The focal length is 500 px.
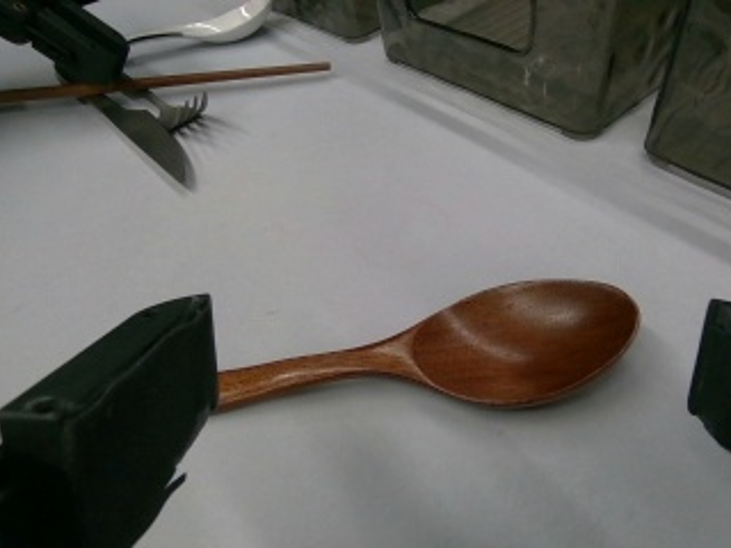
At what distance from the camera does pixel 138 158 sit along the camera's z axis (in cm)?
27.7

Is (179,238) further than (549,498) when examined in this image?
Yes

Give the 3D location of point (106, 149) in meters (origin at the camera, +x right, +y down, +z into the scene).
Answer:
(-0.146, -0.071, 0.291)

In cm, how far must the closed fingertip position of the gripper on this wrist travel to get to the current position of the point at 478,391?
4.1

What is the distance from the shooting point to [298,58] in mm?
324

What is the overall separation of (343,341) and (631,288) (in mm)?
99

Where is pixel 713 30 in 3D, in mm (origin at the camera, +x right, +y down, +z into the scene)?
(115, -80, 155)

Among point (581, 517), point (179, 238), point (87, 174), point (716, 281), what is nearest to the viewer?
point (581, 517)

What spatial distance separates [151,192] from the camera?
253 millimetres

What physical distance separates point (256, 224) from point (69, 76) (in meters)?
0.20

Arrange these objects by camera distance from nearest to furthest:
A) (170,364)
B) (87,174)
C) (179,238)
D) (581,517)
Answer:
(170,364), (581,517), (179,238), (87,174)

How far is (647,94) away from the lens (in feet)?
0.73

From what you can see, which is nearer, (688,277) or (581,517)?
(581,517)

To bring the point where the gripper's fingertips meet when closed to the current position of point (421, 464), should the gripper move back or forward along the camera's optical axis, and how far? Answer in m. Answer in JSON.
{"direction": "forward", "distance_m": 0.026}

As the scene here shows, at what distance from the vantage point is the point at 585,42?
0.19 metres

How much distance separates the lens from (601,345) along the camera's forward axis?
13.4 cm

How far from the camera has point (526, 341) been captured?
0.468 ft

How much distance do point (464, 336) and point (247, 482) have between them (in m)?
0.08

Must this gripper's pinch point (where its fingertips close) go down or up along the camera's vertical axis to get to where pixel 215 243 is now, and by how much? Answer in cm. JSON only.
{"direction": "up", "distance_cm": 2.2}

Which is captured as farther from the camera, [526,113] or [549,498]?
[526,113]

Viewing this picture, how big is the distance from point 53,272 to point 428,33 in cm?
21.2

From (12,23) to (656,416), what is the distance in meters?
0.36

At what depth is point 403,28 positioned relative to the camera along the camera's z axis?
0.886 feet

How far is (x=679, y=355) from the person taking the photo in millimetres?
142

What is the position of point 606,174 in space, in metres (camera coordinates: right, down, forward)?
(0.100, -0.041, 0.198)

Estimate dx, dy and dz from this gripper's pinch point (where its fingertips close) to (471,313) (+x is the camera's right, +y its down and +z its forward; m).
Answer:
(0.016, 0.004, 0.041)

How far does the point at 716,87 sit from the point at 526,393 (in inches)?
5.04
